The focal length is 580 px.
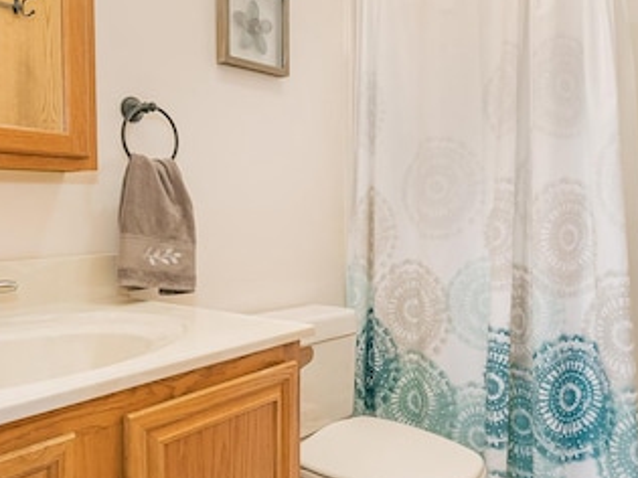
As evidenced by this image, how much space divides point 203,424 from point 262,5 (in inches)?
47.7

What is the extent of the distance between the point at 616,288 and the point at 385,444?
715 millimetres

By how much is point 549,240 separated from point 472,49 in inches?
25.0

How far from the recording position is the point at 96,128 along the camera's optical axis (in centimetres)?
126

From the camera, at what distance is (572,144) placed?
1.54 meters

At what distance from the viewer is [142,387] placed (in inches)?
32.6

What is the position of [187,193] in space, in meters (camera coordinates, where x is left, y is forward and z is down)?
(0.31, 1.38, -0.11)

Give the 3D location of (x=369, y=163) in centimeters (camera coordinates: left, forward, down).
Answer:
(-18, 194, -26)

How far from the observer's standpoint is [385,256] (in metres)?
1.93

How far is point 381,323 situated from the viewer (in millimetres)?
1954

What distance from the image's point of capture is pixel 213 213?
1.56 metres

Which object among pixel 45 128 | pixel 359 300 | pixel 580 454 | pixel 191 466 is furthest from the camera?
pixel 359 300

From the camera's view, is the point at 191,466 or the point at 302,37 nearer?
the point at 191,466

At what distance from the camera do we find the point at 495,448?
171 cm

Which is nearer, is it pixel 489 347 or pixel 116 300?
pixel 116 300

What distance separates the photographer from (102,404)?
78cm

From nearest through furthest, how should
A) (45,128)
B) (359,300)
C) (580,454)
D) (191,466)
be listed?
(191,466) < (45,128) < (580,454) < (359,300)

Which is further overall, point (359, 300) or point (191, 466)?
point (359, 300)

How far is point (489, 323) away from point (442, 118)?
650mm

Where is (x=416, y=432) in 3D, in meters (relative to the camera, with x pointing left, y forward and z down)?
(-0.26, 1.56, 0.51)

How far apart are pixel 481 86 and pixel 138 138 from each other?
102 cm

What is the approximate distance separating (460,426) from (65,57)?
1.48 meters

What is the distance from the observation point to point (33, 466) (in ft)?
2.32
